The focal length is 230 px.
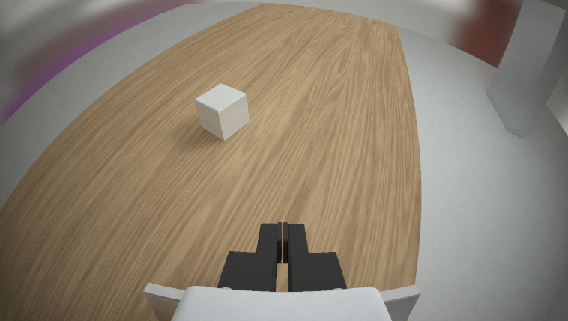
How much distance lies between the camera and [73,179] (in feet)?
0.629

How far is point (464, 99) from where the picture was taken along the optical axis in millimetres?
1743

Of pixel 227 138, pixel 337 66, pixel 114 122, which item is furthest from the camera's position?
pixel 337 66

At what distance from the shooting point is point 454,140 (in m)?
1.328

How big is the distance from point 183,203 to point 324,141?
15.4cm

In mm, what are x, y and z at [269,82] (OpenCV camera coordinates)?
(-21, -113, 315)

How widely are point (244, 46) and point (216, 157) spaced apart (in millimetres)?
301

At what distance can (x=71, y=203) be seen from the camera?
0.559ft

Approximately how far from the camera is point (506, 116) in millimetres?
1503

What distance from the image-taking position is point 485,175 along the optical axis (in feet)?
3.669

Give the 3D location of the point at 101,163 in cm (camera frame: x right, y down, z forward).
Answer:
(-21.9, 0.5, 21.0)

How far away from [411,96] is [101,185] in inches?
17.41

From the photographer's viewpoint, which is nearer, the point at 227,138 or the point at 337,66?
the point at 227,138

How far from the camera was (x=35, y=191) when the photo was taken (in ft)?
0.564

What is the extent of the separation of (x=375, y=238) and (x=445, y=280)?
0.985 m

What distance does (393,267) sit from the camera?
151 millimetres

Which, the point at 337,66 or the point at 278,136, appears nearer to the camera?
the point at 278,136
